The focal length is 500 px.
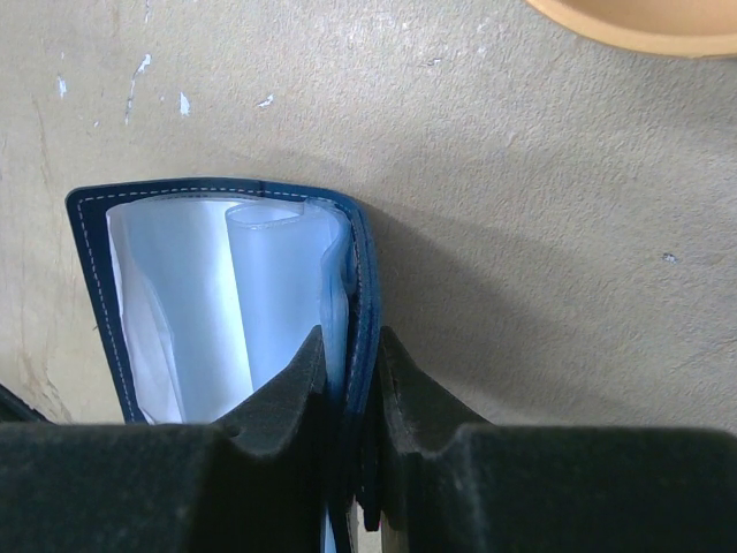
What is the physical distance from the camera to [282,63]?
0.145m

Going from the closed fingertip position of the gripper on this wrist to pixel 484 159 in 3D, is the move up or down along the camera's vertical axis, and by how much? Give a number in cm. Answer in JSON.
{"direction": "up", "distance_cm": 4.7}

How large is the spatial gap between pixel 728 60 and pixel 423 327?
0.095m

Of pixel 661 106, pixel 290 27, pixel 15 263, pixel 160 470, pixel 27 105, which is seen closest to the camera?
pixel 160 470

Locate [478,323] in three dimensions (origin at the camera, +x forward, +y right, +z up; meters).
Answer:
(0.142, 0.031, -0.013)

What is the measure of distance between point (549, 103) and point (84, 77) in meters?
0.174

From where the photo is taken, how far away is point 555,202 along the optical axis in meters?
0.120

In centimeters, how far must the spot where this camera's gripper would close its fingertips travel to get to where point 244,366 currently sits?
5.3

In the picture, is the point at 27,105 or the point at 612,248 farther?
the point at 27,105

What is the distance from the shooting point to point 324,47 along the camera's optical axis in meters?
0.137

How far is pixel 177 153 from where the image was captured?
0.180m

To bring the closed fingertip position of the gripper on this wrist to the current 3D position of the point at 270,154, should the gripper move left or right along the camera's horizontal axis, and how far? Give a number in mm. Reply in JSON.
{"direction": "left", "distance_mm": 27}

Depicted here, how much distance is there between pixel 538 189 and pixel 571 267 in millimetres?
21

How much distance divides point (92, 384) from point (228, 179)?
0.605 feet

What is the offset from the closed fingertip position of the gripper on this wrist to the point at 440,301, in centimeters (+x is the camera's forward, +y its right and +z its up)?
(-0.4, 2.5, 1.1)

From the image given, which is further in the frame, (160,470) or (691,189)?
(691,189)

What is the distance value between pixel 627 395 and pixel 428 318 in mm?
56

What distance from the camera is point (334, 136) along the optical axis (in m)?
0.145

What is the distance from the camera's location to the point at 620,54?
0.342 feet

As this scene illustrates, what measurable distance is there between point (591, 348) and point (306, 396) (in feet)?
0.256

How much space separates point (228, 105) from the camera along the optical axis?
0.527 ft

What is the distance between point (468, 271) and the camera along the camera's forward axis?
0.138 metres

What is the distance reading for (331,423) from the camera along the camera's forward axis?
0.103 metres

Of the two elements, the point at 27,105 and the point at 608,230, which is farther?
the point at 27,105

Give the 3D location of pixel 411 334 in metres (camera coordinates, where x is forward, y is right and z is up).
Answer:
(0.155, 0.013, -0.018)

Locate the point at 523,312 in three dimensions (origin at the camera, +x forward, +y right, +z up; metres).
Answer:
(0.134, 0.041, -0.010)

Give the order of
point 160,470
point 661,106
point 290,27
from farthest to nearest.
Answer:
point 290,27 > point 661,106 > point 160,470
